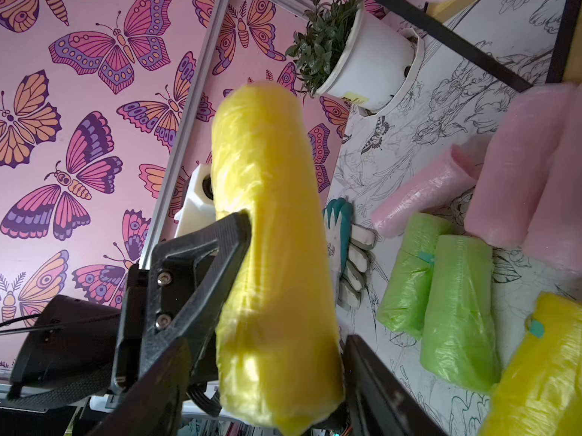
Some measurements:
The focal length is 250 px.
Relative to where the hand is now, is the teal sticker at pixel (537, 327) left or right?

For the teal sticker at pixel (537, 327), it's right.

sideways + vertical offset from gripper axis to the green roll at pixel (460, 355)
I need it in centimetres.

The alignment correction needed for the green roll at pixel (460, 355) in the gripper's frame is 18.3 cm right and 13.6 cm down.

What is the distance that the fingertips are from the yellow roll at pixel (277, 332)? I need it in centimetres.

The fingertips are 1.5 cm from the yellow roll at pixel (277, 332).

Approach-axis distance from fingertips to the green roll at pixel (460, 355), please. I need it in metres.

Estimated 0.094 m.

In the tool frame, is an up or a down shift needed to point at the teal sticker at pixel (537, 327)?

In the end effector's frame, the vertical direction toward the teal sticker at pixel (537, 327) is down.

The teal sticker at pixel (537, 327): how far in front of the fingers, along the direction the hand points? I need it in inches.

Around 2.9 in forward.

